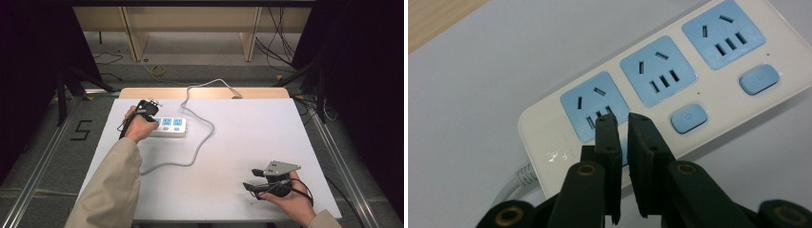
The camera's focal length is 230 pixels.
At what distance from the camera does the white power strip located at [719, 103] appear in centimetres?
12.6
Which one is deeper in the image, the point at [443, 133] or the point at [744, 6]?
point at [443, 133]
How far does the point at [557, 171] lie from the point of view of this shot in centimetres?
13.3
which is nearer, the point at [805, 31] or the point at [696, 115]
point at [696, 115]
